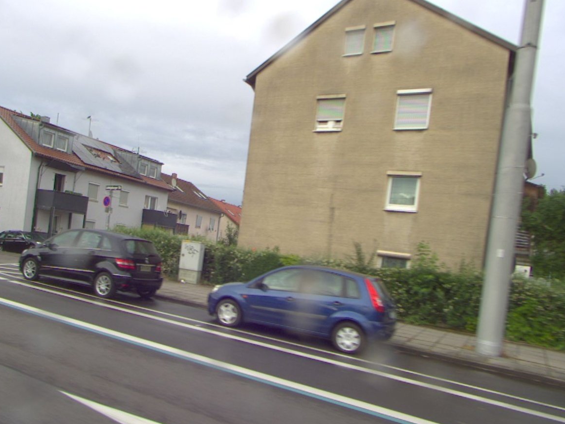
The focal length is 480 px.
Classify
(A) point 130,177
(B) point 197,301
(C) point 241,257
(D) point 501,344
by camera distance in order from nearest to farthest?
(D) point 501,344 < (B) point 197,301 < (C) point 241,257 < (A) point 130,177

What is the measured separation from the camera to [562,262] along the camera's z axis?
46.6ft

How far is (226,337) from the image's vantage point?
865 centimetres

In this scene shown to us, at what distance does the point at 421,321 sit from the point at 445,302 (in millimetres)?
846

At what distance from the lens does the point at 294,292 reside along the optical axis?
367 inches

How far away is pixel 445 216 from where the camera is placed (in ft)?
54.4

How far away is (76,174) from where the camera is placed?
33109 mm

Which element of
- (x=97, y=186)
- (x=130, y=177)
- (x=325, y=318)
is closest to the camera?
(x=325, y=318)

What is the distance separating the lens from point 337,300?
8.95m

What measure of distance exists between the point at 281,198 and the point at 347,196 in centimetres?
265

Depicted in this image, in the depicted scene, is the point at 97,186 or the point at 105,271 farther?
the point at 97,186

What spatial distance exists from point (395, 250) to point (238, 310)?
8.89 m

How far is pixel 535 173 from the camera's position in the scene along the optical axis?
23642 mm

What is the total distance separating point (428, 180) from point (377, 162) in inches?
73.2

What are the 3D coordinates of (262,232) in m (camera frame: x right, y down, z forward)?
(-0.85, 0.79, 19.51)

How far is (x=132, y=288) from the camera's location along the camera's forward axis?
11.1 meters

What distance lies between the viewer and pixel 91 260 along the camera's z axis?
1125 cm

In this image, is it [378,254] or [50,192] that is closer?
[378,254]

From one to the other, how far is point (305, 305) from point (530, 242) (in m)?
11.5

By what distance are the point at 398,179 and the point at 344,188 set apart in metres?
1.83

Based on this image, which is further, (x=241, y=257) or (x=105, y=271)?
(x=241, y=257)

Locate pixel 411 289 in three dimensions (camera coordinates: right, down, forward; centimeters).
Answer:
(353, 208, 1389)

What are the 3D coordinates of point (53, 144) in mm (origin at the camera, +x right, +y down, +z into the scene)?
(-15967, -4626, 32288)
